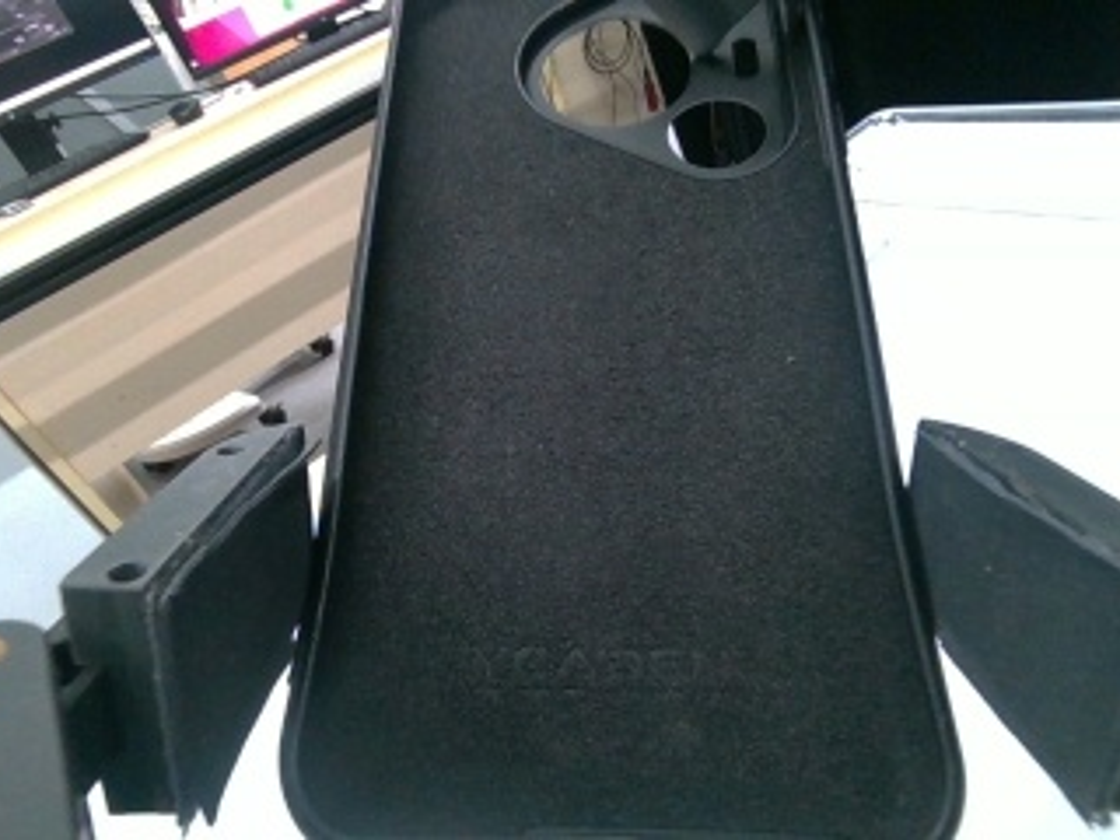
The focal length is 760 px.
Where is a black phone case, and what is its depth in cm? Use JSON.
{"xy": [617, 656], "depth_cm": 8.2}
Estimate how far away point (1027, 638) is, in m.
0.073
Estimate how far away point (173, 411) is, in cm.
136.9
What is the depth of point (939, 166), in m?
0.492
